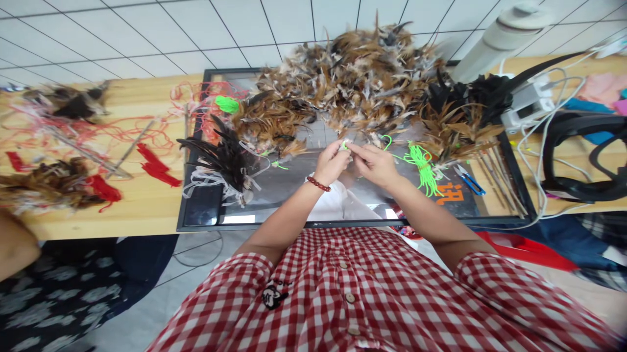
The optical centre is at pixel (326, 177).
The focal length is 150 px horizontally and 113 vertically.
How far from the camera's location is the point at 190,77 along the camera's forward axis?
44.3 centimetres

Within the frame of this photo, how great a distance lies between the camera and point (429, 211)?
0.29 m

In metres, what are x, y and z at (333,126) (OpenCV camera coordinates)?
(0.018, -0.177, 0.401)

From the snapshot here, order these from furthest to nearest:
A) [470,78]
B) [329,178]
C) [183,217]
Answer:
[470,78]
[183,217]
[329,178]

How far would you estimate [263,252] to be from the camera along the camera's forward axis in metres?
0.28

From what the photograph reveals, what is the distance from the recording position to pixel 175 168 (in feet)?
1.32

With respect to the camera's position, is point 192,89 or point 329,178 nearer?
point 329,178

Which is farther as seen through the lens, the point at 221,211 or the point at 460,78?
the point at 460,78

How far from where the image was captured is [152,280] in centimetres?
62.6

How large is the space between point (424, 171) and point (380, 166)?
0.16 metres

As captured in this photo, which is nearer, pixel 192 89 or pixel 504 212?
pixel 504 212

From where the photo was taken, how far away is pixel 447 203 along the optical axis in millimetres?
359

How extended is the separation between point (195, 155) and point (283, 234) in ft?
1.11

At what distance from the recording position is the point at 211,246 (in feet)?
3.81

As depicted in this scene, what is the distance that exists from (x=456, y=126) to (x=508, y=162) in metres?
0.19

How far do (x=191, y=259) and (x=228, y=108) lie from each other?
5.049 feet

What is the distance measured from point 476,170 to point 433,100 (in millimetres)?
256

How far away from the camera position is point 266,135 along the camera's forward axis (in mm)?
343

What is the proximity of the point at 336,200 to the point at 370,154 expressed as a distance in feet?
0.94

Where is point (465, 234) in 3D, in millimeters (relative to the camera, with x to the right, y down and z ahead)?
(241, 132, 269)

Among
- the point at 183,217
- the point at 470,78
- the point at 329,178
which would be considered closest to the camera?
the point at 329,178

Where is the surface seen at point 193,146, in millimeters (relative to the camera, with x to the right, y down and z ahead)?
(-292, -91, 339)

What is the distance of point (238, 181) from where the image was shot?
0.34 metres
